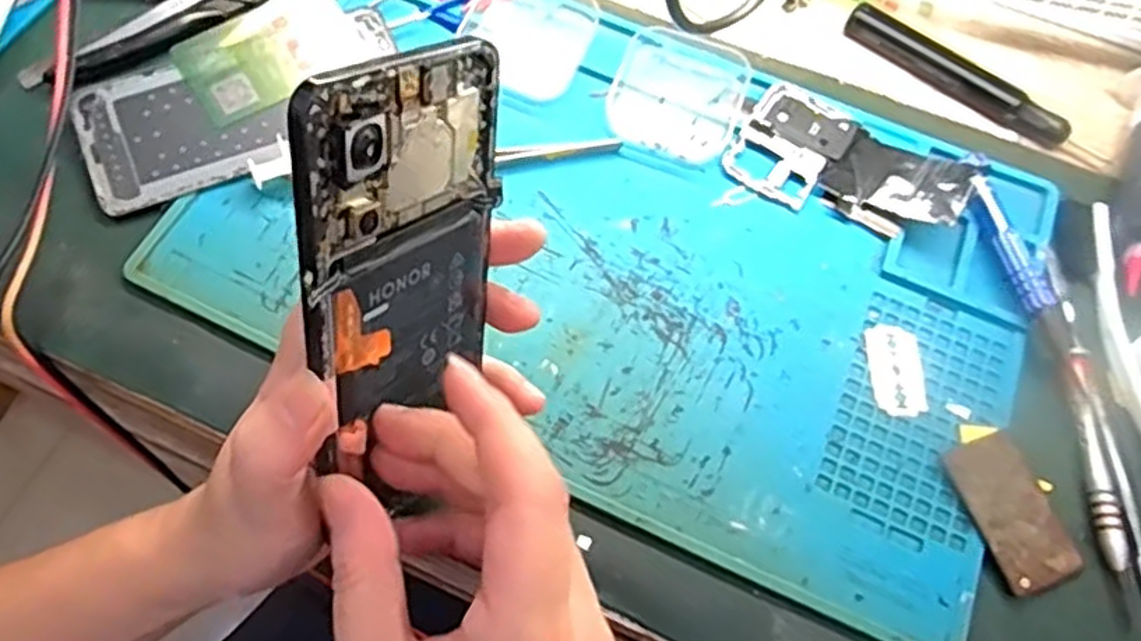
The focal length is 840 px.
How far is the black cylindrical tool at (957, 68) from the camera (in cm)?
44.3
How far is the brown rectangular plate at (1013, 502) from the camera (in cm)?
34.6
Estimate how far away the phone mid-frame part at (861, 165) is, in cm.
41.0
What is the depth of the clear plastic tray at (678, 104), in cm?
42.5
